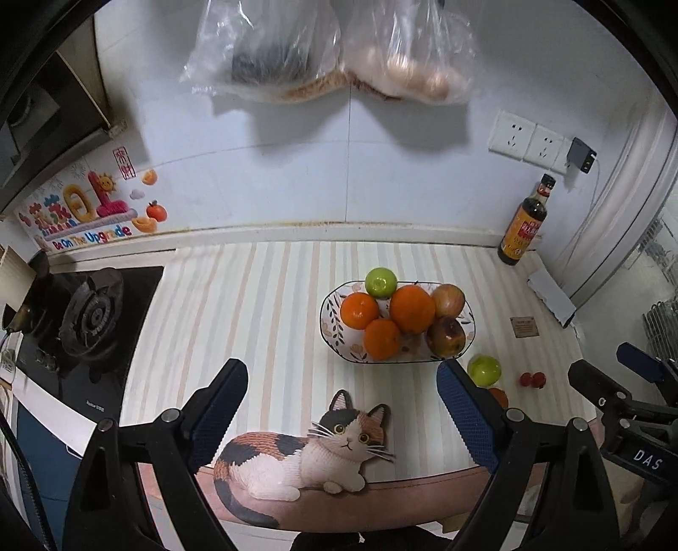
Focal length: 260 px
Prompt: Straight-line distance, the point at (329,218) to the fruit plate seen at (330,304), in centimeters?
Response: 19.6 cm.

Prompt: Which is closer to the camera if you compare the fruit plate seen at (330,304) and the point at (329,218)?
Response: The fruit plate seen at (330,304).

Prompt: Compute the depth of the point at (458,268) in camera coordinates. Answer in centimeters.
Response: 53.4 cm.

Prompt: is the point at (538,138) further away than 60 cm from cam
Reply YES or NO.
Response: NO.

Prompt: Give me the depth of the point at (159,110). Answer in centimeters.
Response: 29.1 cm.

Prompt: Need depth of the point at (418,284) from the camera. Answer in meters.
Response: 0.475 m.

